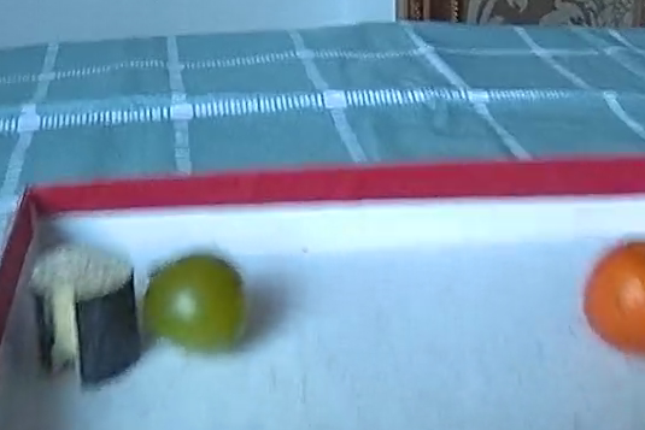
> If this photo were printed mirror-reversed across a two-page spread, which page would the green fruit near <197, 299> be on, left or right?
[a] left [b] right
b
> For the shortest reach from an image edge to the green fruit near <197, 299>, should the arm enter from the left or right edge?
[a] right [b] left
b
